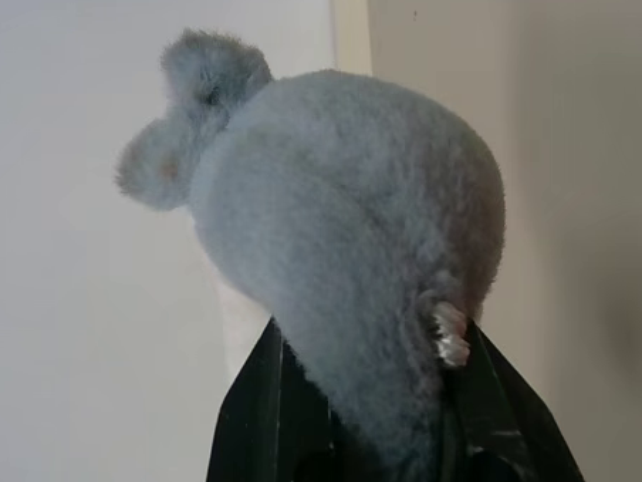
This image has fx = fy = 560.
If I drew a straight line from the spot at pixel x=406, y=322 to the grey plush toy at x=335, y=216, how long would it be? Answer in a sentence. The distance is about 15 mm.
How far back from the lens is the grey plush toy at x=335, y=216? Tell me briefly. Around 70 mm.
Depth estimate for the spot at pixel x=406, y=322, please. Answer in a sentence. I'd say 68 mm.
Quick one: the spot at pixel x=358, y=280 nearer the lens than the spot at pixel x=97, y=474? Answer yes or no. yes
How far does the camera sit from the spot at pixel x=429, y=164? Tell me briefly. About 73 mm.
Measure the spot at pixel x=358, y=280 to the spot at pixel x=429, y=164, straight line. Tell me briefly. Roughly 18 mm in a straight line.
